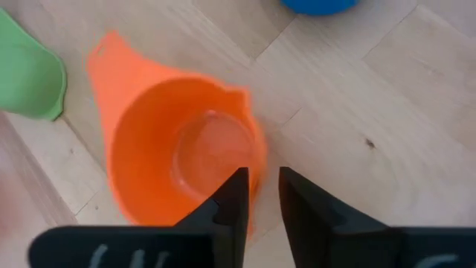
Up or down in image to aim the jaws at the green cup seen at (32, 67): up
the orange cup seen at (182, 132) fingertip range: 0.072m
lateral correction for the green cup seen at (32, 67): 0.170m left
